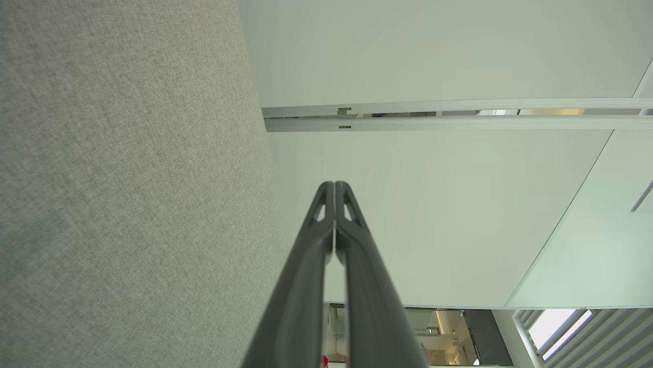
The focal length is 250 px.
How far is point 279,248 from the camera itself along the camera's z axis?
1.482ft

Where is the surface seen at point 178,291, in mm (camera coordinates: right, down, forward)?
(-118, 92, 195)

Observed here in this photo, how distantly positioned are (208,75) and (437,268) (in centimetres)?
103.1

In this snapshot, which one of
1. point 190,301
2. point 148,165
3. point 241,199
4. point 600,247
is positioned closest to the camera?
point 148,165

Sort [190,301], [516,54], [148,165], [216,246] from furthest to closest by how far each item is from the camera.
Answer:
[516,54], [216,246], [190,301], [148,165]

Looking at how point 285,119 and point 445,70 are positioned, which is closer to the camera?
point 445,70

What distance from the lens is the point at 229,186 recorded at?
0.895 ft

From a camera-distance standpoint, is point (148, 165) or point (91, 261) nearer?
point (91, 261)

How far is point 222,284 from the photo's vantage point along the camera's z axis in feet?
0.83

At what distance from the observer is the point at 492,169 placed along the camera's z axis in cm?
72.2

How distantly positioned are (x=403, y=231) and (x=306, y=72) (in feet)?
2.03

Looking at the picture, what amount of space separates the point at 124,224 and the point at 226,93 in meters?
0.17

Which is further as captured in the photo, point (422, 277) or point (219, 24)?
point (422, 277)

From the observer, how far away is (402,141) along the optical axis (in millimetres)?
707

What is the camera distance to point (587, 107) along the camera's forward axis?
0.61 metres

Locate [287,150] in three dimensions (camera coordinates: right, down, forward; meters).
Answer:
(-0.115, -0.078, 0.755)

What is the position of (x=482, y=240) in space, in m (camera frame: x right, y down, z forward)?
(0.555, 0.230, 0.873)

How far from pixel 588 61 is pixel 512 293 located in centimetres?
89.7

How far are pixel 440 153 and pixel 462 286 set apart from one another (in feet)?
2.16

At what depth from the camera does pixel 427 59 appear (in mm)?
587

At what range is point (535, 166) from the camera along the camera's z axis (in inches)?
27.69

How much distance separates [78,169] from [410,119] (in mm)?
669

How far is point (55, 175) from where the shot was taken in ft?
0.38
